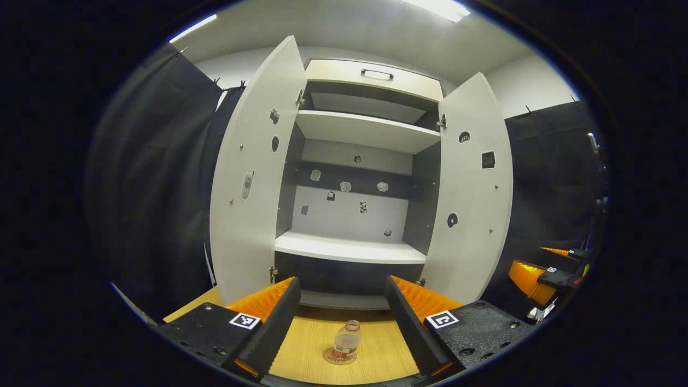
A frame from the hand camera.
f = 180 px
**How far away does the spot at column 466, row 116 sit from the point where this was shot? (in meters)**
0.336 m from the camera.

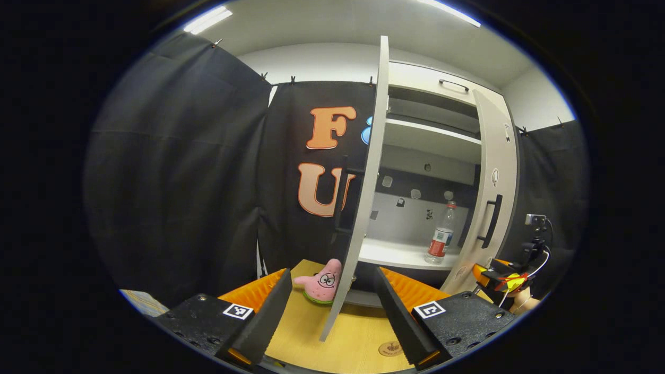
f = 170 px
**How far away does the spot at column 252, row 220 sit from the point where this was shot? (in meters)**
0.821 m from the camera.

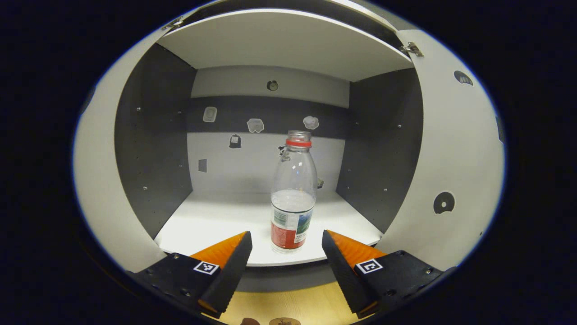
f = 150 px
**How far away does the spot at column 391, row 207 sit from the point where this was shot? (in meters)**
0.235 m from the camera.

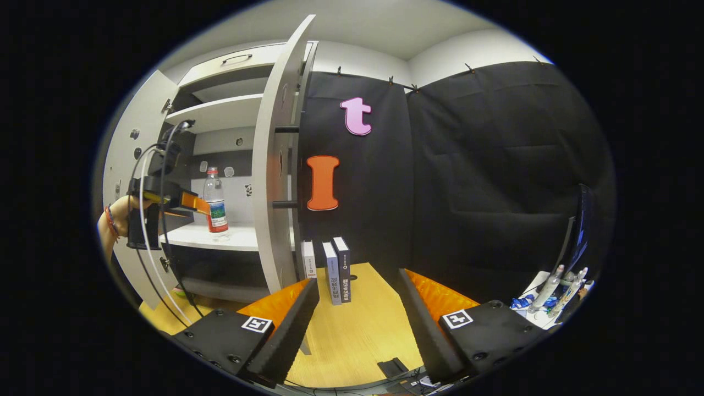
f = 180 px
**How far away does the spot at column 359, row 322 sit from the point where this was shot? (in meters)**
0.491 m from the camera.

